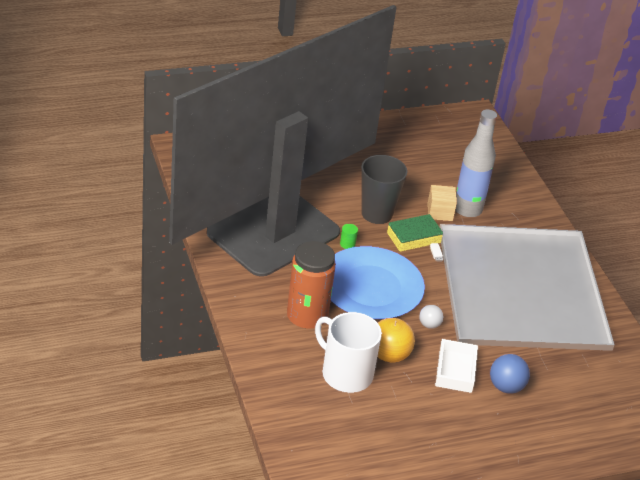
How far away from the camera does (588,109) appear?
156.72 inches

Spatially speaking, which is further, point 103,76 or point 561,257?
point 103,76

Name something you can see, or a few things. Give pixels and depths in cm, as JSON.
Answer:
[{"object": "sponge", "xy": [415, 232], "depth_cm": 253.4}, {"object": "jar", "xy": [311, 283], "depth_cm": 226.9}]

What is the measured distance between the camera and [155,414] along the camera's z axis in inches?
120.05

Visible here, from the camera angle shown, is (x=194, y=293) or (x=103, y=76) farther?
(x=103, y=76)

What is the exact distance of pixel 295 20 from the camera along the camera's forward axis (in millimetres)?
4385

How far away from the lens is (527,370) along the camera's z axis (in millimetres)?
2249

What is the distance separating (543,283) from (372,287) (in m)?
0.331

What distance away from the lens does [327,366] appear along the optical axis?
88.07 inches

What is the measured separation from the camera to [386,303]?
241.1 centimetres

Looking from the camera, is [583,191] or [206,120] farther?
[583,191]

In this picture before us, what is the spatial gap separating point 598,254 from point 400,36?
114.3 centimetres

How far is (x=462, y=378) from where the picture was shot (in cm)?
229.0

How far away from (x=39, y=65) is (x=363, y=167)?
1.821 m

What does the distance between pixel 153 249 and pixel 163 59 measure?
133.9 cm

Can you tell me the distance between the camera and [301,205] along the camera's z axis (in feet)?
8.491

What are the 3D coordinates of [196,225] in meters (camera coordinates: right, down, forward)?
(-0.219, -0.026, 2.339)

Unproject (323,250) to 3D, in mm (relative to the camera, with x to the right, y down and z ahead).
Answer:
(6, 18, 2282)
